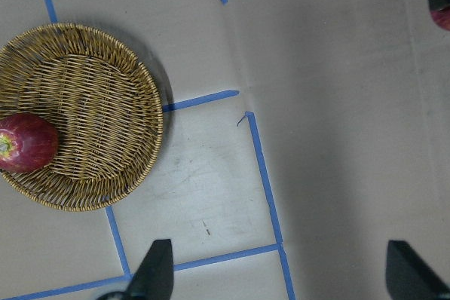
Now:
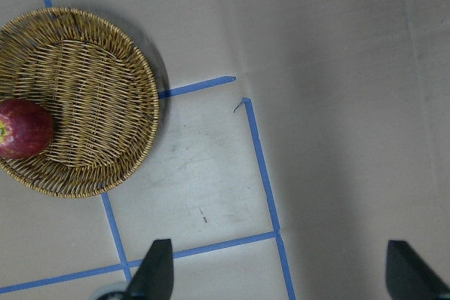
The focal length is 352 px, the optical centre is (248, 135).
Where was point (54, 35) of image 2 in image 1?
[59, 49]
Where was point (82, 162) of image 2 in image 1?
[86, 175]
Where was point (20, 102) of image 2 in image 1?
[25, 116]
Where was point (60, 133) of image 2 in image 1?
[65, 146]
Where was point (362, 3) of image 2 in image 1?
[364, 18]
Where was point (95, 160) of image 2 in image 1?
[99, 173]
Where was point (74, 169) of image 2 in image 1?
[78, 182]
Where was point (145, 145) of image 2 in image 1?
[149, 158]
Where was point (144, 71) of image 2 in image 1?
[148, 86]
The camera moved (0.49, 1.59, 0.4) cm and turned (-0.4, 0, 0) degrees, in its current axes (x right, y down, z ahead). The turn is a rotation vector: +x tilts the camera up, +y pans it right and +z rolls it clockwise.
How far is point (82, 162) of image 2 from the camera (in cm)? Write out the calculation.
Match in image 1: (86, 175)
Lens distortion: small
With the camera's turn undone = (86, 175) rotated by (0.4, 0, 0) degrees = (86, 173)
Parallax in y = 173 - 162 = 11 px
Pixels from centre = 173 - 135 = 38 px
Depth = (focal length · move down - pixels from centre · move ahead) / parallax = (352 · 1.59 - 38 · 0.4) / 11 = (559.68 - 15.2) / 11 = 544.48 / 11 = 49.5 cm
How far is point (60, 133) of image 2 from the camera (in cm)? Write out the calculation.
Match in image 1: (65, 146)
Lens distortion: small
With the camera's turn undone = (65, 146) rotated by (0.4, 0, 0) degrees = (65, 144)
Parallax in y = 144 - 133 = 11 px
Pixels from centre = 144 - 135 = 9 px
Depth = (focal length · move down - pixels from centre · move ahead) / parallax = (352 · 1.59 - 9 · 0.4) / 11 = (559.68 - 3.6) / 11 = 556.08 / 11 = 50.6 cm
